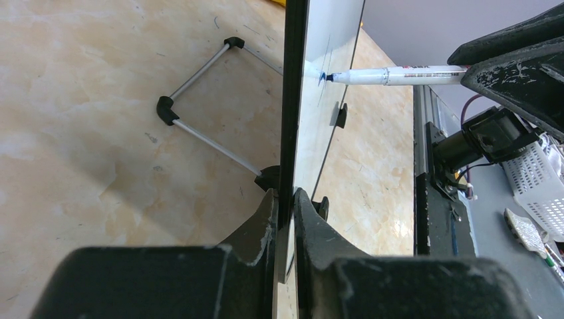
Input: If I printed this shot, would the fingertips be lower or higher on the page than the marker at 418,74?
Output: lower
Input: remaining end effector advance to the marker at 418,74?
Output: approx. 2 inches
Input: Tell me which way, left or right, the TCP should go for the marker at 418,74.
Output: right
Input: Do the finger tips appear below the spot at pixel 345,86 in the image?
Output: yes
